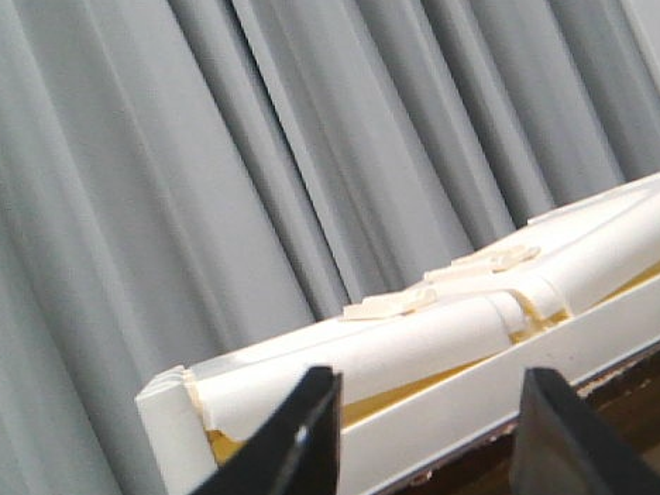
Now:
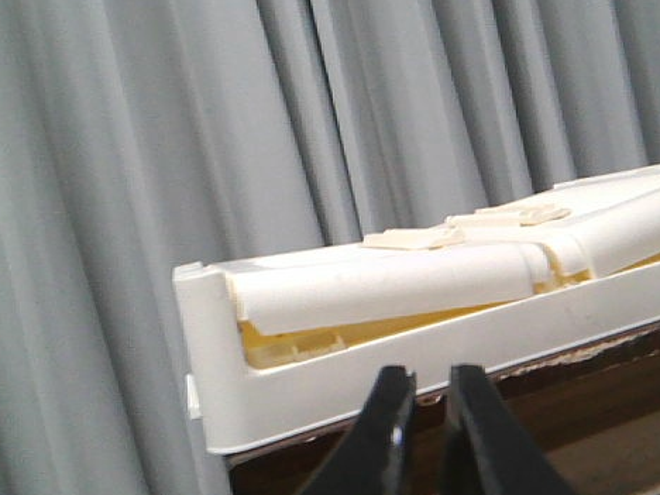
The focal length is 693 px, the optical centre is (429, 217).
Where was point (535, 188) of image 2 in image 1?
[516, 223]
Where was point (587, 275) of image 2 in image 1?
[564, 315]
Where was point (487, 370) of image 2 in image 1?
[476, 434]
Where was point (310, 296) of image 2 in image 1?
[279, 390]
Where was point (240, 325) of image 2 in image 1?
[209, 434]
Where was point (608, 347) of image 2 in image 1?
[597, 386]
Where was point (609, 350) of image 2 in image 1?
[599, 389]
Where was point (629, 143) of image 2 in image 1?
[601, 162]
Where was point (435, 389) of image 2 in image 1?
[425, 464]
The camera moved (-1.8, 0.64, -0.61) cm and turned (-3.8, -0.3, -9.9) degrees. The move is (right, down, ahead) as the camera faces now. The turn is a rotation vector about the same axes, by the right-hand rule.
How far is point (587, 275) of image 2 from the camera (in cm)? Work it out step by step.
Same point in image 1: (564, 315)
Lens distortion: small
With the camera's turn undone = (564, 315) rotated by (3.8, 0.3, 9.9) degrees = (552, 291)
Parallax in x = 552 - 587 = -35 px
Pixels from centre = 552 - 429 = 123 px
Depth = (focal length × move right - pixels from centre × move ahead) / parallax = (693 × (-1.8) - 123 × (-0.61)) / (-35) = (-1247.4 - (-75.03)) / (-35) = -1172.37 / (-35) = 33.5 cm
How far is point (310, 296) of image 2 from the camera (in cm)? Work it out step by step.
Same point in image 1: (279, 390)
Lens distortion: small
With the camera's turn undone = (279, 390) rotated by (3.8, 0.3, 9.9) degrees = (261, 314)
Parallax in x = 261 - 310 = -49 px
Pixels from centre = 261 - 429 = -168 px
Depth = (focal length × move right - pixels from centre × move ahead) / parallax = (693 × (-1.8) - (-168) × (-0.61)) / (-49) = (-1247.4 - 102.48) / (-49) = -1349.88 / (-49) = 27.5 cm
